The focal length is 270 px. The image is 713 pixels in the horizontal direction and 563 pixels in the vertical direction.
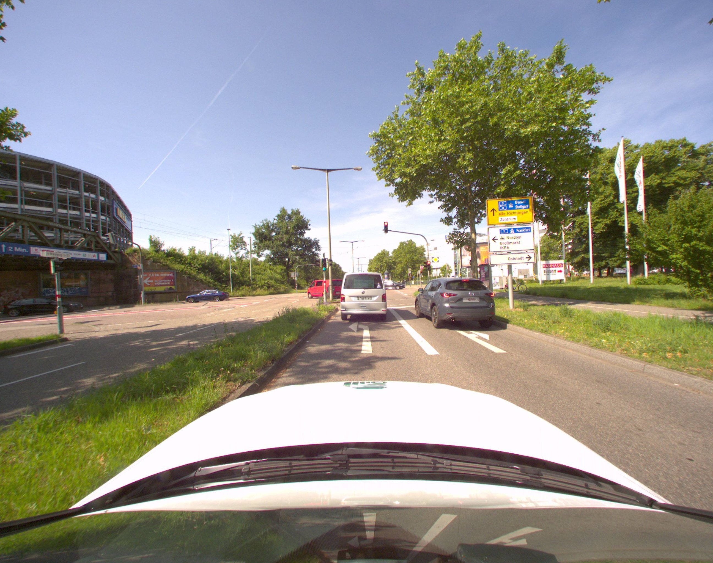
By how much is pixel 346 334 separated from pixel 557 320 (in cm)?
654

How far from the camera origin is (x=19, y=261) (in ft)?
89.7

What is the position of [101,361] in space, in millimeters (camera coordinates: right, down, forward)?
(-6031, 1863, 6201)

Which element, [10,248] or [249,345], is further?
[10,248]

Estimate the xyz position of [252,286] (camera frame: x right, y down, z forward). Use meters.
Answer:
(-18.03, 1.14, 44.11)

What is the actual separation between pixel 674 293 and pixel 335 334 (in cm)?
1891

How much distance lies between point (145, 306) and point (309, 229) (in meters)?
48.8

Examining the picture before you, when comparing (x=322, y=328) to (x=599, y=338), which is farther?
(x=322, y=328)

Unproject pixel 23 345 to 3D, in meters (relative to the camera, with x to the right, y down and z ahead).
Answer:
(-10.48, 2.02, 8.26)

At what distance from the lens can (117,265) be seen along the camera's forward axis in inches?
1296

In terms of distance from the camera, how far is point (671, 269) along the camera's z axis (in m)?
12.3

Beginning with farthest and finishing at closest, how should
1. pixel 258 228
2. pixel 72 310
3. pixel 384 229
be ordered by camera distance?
pixel 258 228
pixel 72 310
pixel 384 229

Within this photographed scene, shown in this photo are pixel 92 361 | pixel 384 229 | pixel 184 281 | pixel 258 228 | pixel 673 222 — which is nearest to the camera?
pixel 92 361

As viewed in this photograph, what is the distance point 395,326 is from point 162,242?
4177 centimetres

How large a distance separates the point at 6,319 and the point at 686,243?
134 ft

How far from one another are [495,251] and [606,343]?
6.90 meters

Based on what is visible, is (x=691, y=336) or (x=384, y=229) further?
(x=384, y=229)

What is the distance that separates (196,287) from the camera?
37097 mm

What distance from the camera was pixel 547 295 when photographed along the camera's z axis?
18129mm

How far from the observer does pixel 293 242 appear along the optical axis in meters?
65.0

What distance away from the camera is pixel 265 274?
5800 centimetres

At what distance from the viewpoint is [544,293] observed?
18.7m

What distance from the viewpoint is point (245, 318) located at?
1344cm
